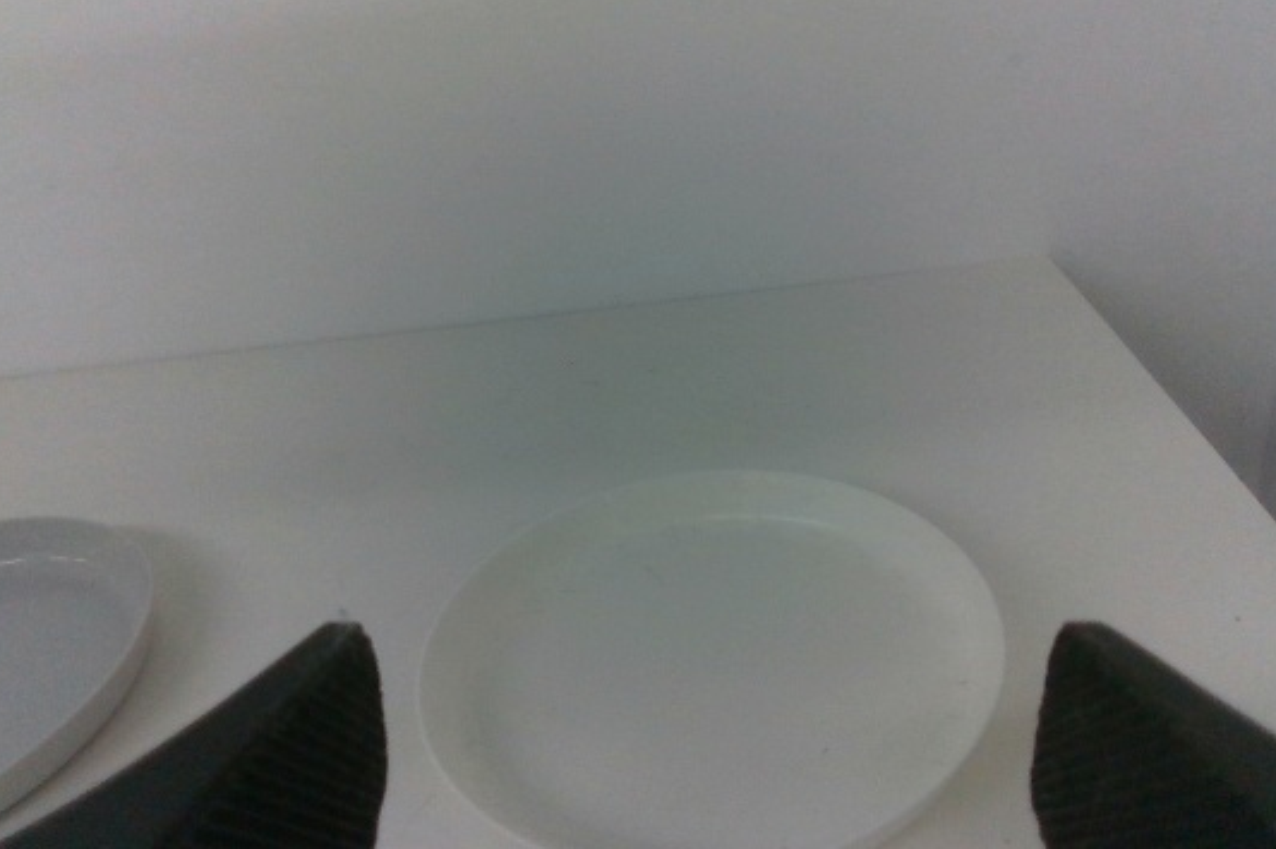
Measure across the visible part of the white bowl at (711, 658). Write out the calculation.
Actual size ≈ 18.2 cm
Edges: (425, 660), (1003, 660)
Size in the image = 1003 - 425 = 578 px
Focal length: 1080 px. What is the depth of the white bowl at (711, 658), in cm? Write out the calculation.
Depth = focal length × actual size / size in the image = 1080 × 18.2 / 578 = 34.0 cm
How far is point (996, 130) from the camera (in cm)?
59.4
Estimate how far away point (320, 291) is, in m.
0.645
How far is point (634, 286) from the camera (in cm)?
64.4
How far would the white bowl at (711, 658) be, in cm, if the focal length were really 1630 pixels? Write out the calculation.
Depth = focal length × actual size / size in the image = 1630 × 18.2 / 578 = 51.3 cm
